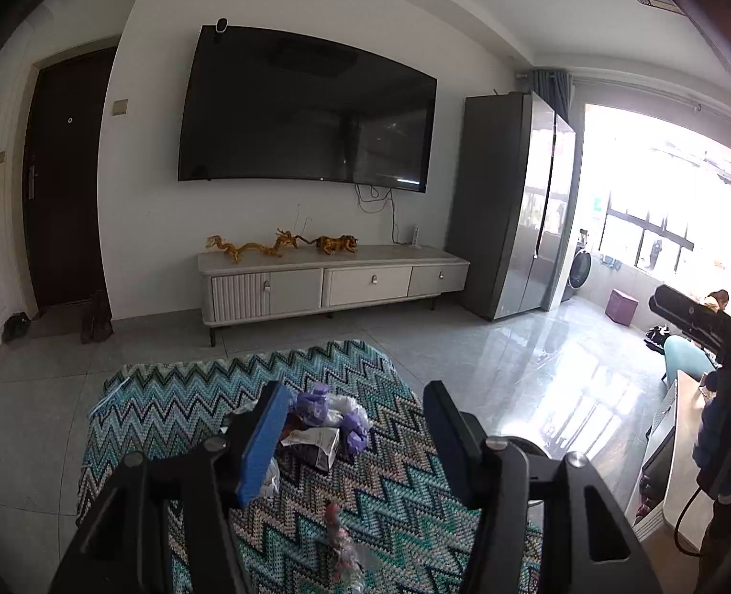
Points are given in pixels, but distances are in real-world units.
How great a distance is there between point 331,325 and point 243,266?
64.4 centimetres

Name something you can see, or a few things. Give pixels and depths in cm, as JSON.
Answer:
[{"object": "flattened white printed carton", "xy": [320, 433], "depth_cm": 37.9}]

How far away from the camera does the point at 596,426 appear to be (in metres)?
1.051

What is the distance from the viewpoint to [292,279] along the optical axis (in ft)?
4.742

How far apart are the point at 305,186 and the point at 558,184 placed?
6.454 ft

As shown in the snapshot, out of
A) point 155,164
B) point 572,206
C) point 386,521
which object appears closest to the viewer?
point 386,521

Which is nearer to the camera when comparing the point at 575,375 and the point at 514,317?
the point at 575,375

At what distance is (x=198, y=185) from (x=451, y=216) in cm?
185.0

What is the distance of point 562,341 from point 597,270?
199.5cm

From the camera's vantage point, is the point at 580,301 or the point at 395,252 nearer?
the point at 395,252

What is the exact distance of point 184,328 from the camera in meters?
1.428

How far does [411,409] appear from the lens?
19.43 inches

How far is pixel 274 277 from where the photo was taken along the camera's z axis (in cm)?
139.0

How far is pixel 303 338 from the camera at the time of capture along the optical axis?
1549 millimetres

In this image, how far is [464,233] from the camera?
217.8 cm

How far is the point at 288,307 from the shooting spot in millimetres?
1495

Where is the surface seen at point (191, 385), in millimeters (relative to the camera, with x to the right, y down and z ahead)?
(-320, 160, 454)

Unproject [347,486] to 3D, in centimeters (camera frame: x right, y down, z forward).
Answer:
(-2.3, 25.3, 33.5)
